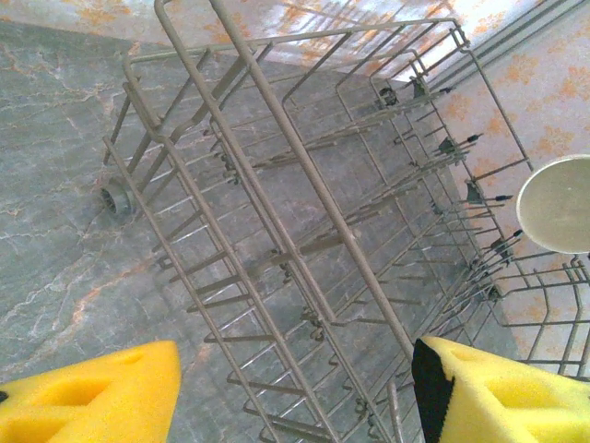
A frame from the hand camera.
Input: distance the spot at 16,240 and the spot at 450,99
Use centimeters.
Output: 76.5 centimeters
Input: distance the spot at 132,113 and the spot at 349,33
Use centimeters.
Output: 23.2 centimeters
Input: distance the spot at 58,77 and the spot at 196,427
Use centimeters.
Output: 34.9 centimeters
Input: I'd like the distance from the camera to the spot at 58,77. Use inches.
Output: 13.4 inches
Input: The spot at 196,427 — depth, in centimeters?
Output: 31.9 centimeters
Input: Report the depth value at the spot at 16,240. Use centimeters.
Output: 28.6 centimeters
